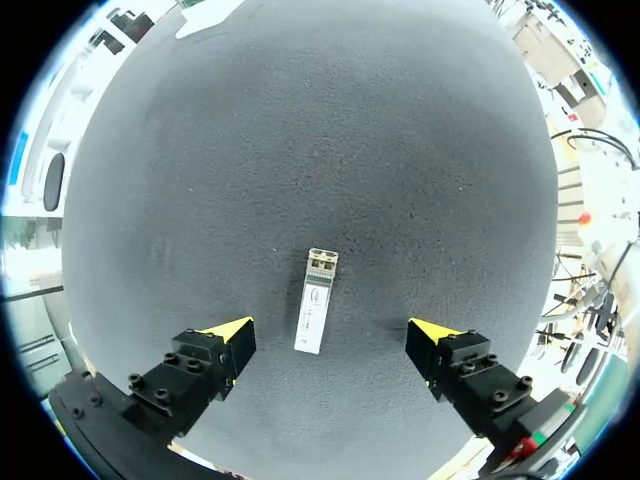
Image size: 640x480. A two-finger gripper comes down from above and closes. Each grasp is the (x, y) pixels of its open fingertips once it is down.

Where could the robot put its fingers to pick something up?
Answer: [[281, 297], [349, 309]]

